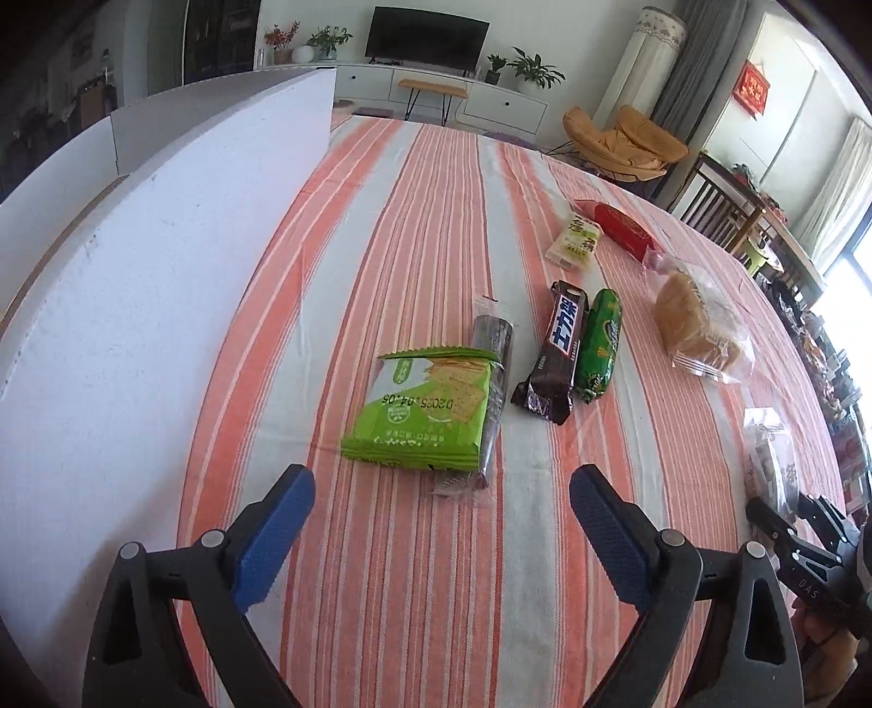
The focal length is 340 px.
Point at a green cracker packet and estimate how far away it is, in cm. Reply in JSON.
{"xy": [420, 403], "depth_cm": 13.2}
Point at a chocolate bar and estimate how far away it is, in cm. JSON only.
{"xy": [556, 354], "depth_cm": 16.5}
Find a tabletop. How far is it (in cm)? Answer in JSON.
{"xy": [415, 545], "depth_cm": 11.7}
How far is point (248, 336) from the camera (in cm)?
14.9
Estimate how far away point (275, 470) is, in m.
0.120
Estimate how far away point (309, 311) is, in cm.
16.6
